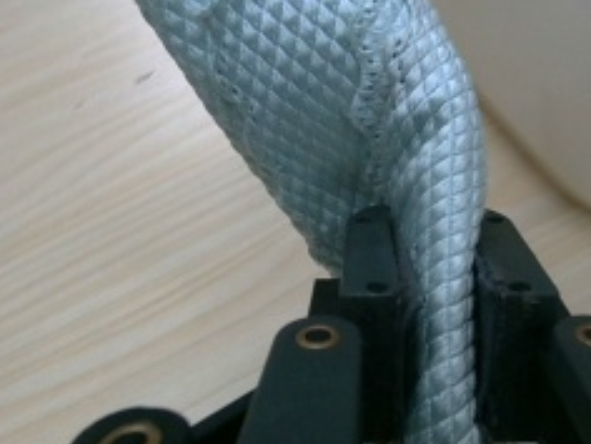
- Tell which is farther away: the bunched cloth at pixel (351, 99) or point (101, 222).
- Point (101, 222) sits farther back.
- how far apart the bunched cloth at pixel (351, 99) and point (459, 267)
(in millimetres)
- roughly 35 mm
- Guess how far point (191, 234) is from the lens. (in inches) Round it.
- It's roughly 9 in from the lens.
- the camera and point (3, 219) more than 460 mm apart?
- No.
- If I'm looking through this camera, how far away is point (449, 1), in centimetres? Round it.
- 25 cm or so.
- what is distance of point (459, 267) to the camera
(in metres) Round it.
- About 0.08 m from the camera.
